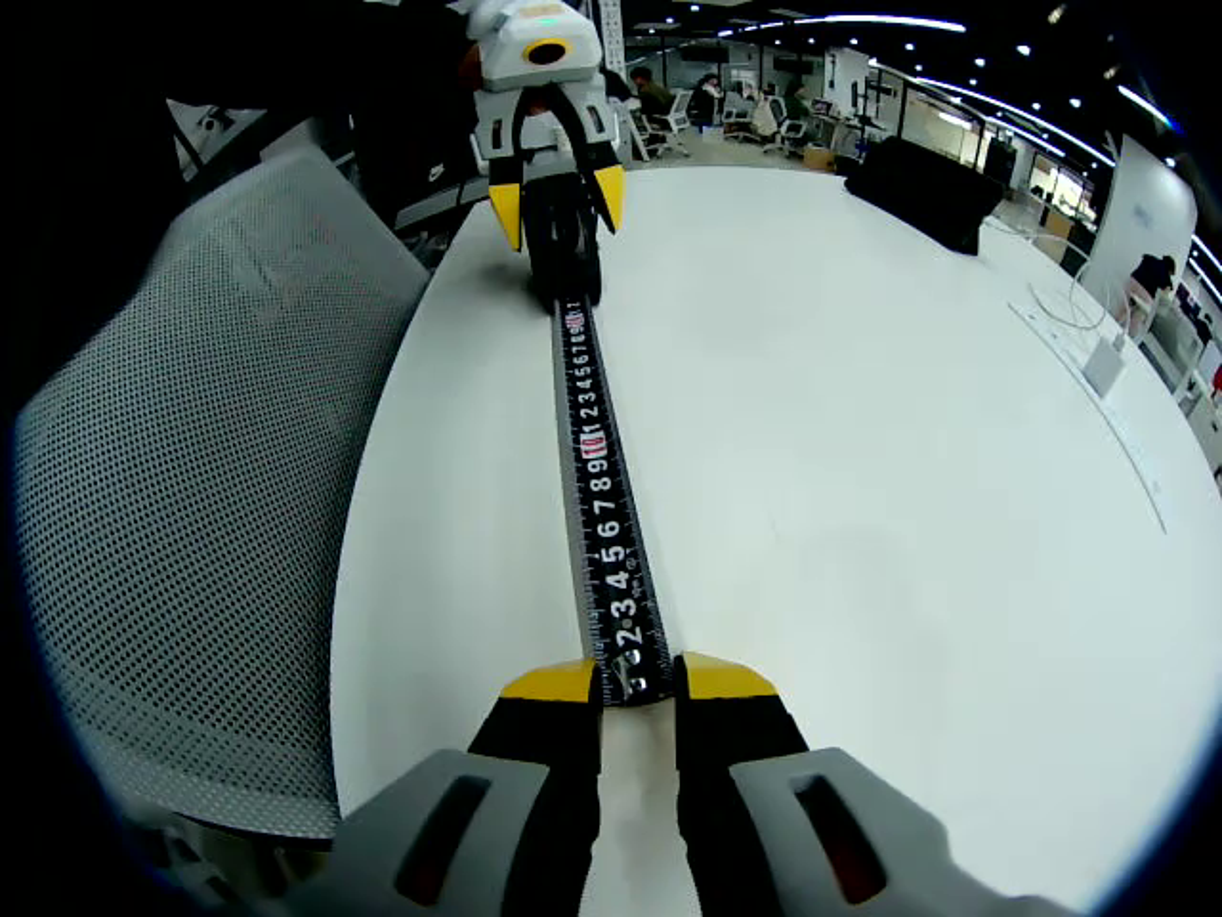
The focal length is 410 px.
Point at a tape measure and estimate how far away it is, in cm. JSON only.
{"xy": [625, 639], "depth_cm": 12.3}
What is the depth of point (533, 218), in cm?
20.9
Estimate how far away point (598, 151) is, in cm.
21.0
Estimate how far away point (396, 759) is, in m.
0.104
